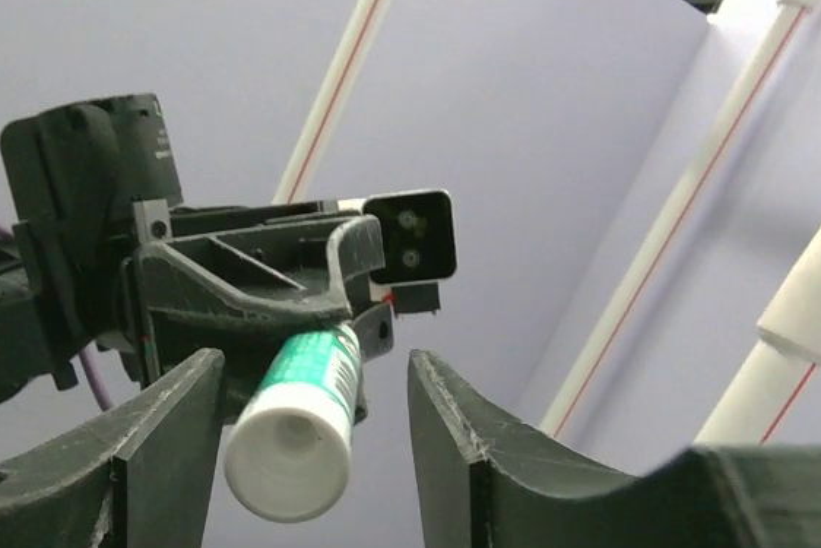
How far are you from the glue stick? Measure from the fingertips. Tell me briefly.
Something like 3.7cm.
